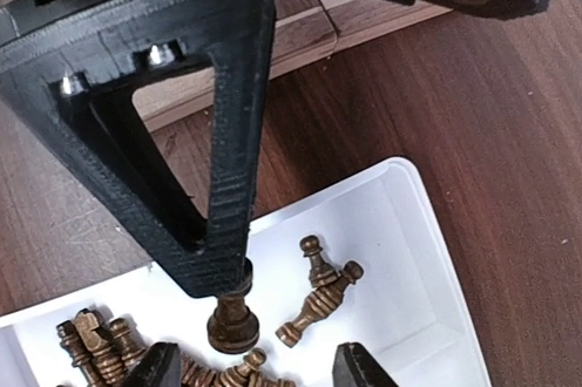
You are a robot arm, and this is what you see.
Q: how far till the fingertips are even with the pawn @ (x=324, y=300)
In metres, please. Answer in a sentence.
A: Moving straight along its axis, the tool tip reaches the level of the pawn @ (x=324, y=300) after 0.086 meters.
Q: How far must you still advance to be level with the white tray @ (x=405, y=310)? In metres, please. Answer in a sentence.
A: For the fingertips to be even with the white tray @ (x=405, y=310), the arm must advance 0.091 meters.
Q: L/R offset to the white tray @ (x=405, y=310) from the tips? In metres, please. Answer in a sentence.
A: The lateral move that lines the hand up with the white tray @ (x=405, y=310) is 0.087 meters to the right.
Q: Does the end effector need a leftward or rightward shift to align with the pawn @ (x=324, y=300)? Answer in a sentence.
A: Horizontally, the pawn @ (x=324, y=300) is offset from the gripper to the right.
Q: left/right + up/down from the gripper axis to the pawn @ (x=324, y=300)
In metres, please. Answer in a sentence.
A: It's 0.036 meters to the right and 0.062 meters down in the gripper's frame.
